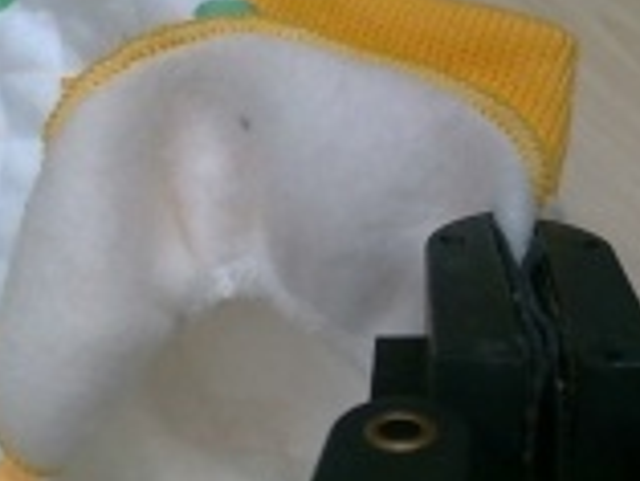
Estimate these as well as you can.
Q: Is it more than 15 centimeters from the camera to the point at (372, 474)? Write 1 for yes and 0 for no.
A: 0
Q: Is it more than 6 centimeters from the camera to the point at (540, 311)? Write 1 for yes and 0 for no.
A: 1
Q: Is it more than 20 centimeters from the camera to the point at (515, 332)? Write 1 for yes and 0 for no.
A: 0
